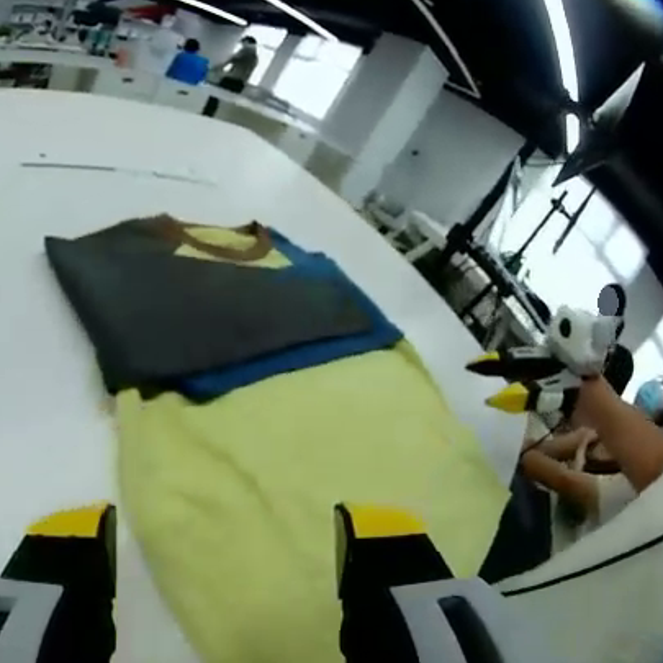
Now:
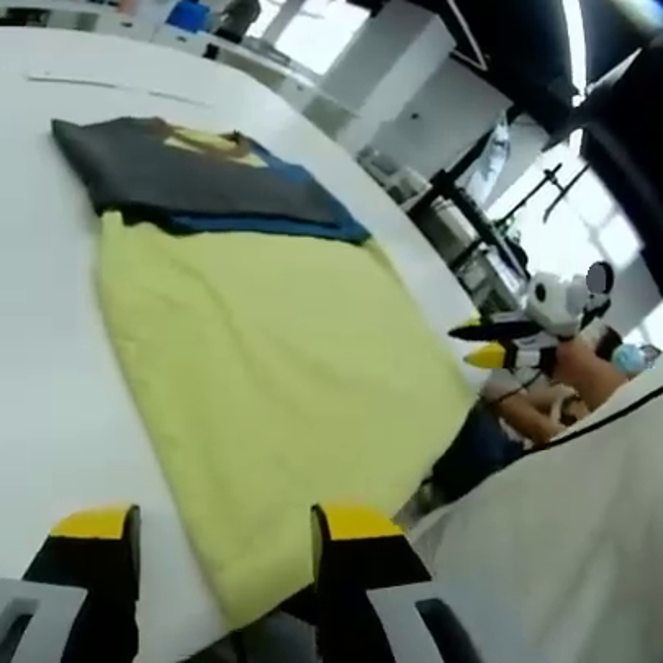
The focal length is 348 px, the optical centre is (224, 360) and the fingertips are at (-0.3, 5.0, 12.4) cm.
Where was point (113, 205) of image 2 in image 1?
[127, 382]
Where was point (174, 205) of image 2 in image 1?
[193, 363]
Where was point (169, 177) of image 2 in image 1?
[185, 314]
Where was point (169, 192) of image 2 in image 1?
[186, 343]
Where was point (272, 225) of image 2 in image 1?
[301, 355]
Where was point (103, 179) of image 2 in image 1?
[110, 333]
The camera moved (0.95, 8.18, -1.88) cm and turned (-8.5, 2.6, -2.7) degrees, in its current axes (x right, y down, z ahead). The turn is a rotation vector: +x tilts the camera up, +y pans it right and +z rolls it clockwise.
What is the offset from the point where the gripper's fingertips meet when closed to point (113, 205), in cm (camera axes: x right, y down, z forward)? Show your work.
In image 1: (127, 382)
Lens distortion: too large to triangulate
Depth by eye ≈ 20.7 cm
Right of the camera ≈ -7.4 cm
Down from the camera ≈ -10.4 cm
Offset = (right, down, depth) - fingertips = (-7.4, -10.4, 20.7) - (-0.3, 5.0, 12.4) = (-7.1, -15.4, 8.3) cm
Would closing now pinch that exact spot? no
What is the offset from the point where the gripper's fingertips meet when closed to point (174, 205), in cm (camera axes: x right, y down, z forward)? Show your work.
In image 1: (193, 363)
Lens distortion: too large to triangulate
Depth by eye ≈ 23.5 cm
Right of the camera ≈ -3.7 cm
Down from the camera ≈ -11.4 cm
Offset = (right, down, depth) - fingertips = (-3.7, -11.4, 23.5) - (-0.3, 5.0, 12.4) = (-3.4, -16.4, 11.1) cm
Would closing now pinch that exact spot? no
